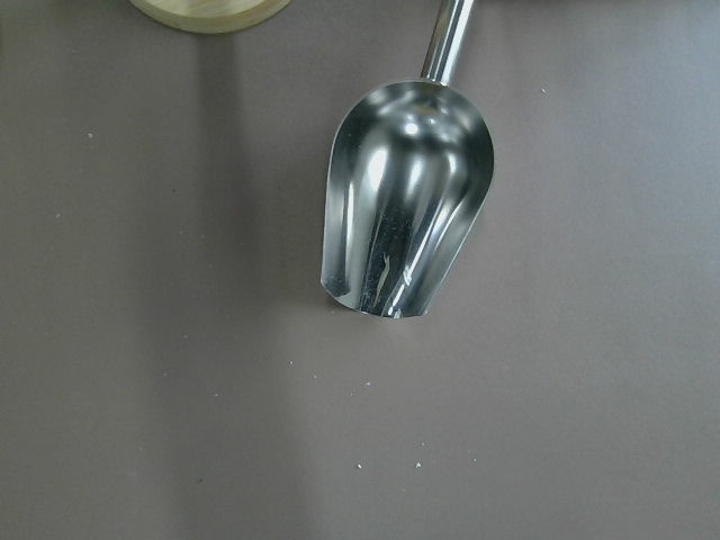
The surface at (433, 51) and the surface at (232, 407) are 0.258 m apart.
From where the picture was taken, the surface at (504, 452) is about 0.351 m away.
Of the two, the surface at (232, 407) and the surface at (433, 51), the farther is the surface at (232, 407).
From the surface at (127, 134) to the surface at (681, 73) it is 0.374 m.
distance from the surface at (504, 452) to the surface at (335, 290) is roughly 0.159 m
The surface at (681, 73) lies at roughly 0.351 m from the camera.
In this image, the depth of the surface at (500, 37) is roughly 0.348 m.
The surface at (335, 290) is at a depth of 0.331 m.
